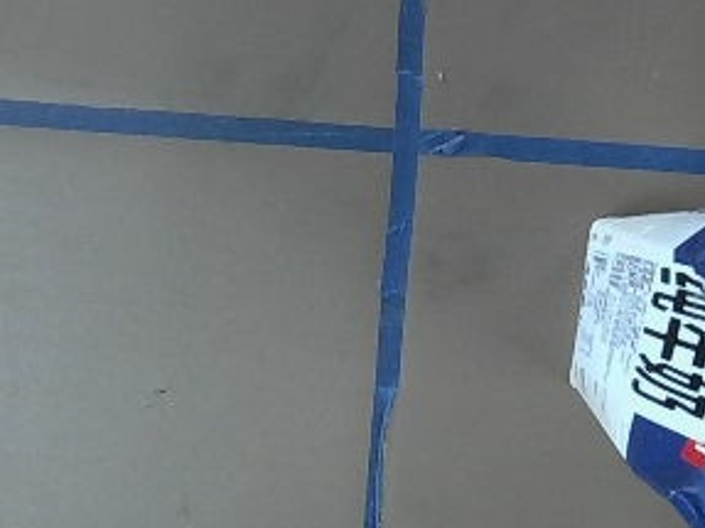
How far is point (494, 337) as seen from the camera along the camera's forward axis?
46.8 centimetres

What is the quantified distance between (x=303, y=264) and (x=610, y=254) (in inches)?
4.86

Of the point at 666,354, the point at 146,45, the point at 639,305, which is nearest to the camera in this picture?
the point at 666,354

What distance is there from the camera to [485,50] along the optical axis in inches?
17.77

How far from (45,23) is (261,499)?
0.682ft

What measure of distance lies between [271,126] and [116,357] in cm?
11.3

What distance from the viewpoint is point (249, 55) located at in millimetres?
454

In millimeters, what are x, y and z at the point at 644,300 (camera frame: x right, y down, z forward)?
(95, 12, 368)

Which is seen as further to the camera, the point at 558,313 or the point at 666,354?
the point at 558,313

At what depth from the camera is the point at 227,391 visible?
474mm

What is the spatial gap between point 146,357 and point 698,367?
23.3 cm

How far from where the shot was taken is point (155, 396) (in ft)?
1.557

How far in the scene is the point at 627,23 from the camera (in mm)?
448

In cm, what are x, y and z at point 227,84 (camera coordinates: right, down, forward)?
(-4.8, -6.9, 45.6)

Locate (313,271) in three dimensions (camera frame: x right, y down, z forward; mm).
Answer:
(-16, 3, 466)

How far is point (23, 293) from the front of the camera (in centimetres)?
47.0

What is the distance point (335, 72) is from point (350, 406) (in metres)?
0.135

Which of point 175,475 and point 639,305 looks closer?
point 639,305

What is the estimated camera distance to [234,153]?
0.460m

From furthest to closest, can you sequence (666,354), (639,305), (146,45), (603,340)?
1. (146,45)
2. (603,340)
3. (639,305)
4. (666,354)

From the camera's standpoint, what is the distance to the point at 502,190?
459 millimetres

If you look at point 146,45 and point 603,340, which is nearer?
point 603,340

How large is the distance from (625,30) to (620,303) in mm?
119
